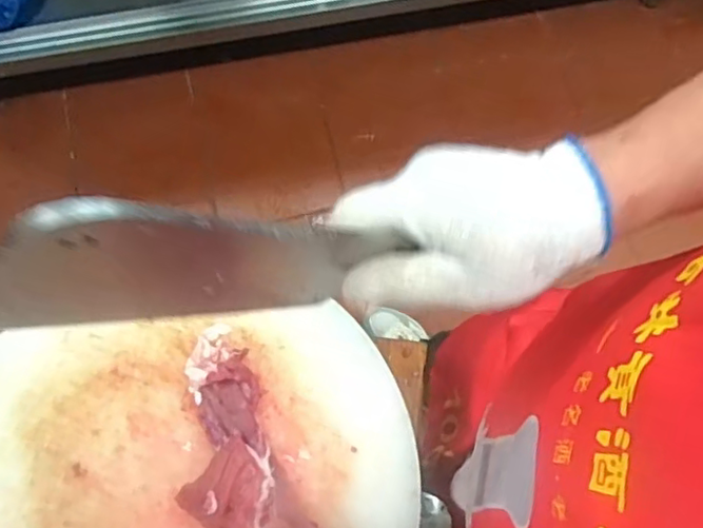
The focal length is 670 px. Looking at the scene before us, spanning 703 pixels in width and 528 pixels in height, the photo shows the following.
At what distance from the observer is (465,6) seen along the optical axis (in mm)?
1646

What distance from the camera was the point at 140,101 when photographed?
65.90 inches

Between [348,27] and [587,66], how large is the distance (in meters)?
0.573

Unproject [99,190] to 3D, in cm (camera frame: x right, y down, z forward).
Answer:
(-62.1, -18.1, 166.7)

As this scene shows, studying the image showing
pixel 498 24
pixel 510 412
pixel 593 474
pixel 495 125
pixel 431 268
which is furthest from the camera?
pixel 498 24

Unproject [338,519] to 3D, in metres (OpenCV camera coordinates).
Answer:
(-0.010, 0.200, 0.518)

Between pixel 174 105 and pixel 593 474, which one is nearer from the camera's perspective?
pixel 593 474

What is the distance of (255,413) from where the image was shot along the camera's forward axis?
21.63 inches

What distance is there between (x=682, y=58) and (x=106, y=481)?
1.562 meters

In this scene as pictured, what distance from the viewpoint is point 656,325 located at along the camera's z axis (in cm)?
29.6

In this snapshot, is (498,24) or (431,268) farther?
(498,24)

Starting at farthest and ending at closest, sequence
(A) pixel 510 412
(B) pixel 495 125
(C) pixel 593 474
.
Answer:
1. (B) pixel 495 125
2. (A) pixel 510 412
3. (C) pixel 593 474

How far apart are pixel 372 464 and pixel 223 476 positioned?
11.8 centimetres

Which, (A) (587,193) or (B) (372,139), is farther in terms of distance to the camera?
(B) (372,139)

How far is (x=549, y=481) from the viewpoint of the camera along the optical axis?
1.055ft

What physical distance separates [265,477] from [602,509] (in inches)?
11.35

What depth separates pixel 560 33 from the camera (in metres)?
1.663

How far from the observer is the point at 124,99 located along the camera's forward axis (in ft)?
5.494

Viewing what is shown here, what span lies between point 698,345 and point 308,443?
0.346 meters

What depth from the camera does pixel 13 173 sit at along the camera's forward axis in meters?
1.782

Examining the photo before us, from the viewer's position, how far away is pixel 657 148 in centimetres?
34.6

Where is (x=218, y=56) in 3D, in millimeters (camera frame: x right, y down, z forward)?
(-324, -505, 1665)

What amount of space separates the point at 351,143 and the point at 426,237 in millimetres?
1353
